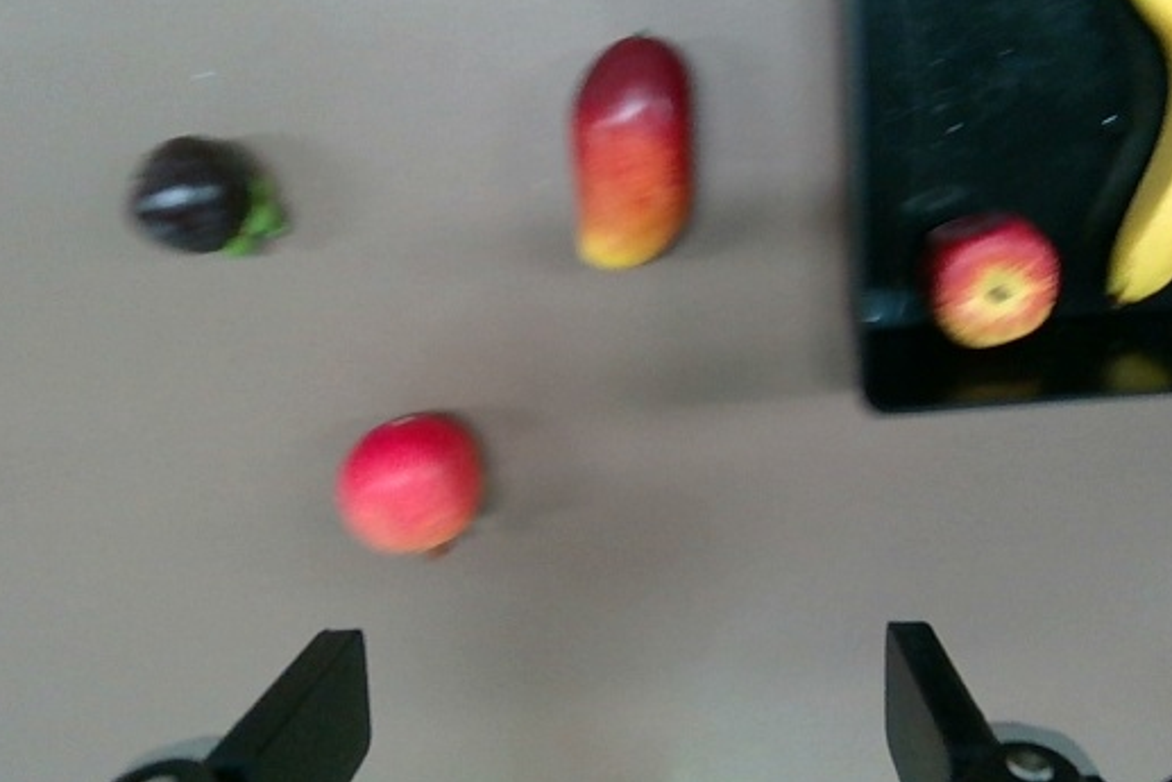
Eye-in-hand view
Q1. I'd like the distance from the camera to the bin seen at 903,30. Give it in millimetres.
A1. 469 mm

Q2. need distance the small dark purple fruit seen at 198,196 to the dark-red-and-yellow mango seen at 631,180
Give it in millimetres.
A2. 223 mm

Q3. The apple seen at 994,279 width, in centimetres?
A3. 6.6 cm

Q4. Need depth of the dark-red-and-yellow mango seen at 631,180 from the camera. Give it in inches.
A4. 17.3 in

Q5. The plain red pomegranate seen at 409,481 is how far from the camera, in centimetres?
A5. 49.0 cm

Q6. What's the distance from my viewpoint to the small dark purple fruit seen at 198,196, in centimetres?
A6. 44.8 cm

